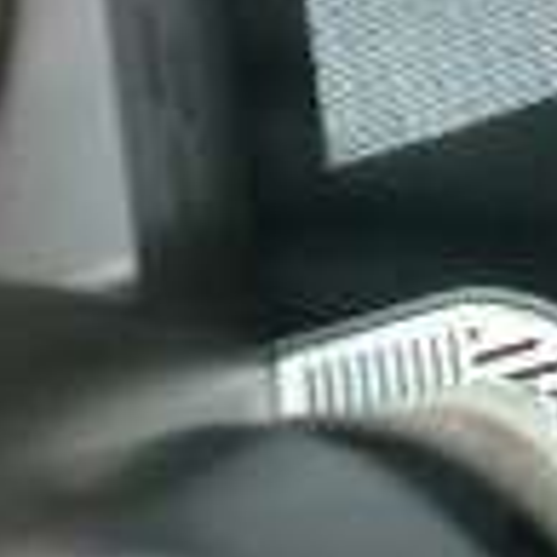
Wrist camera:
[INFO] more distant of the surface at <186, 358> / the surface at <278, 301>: the surface at <278, 301>
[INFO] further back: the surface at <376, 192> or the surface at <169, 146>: the surface at <376, 192>
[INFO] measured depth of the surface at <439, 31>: 0.453 metres
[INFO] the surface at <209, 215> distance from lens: 0.403 metres
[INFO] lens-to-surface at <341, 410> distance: 0.436 metres
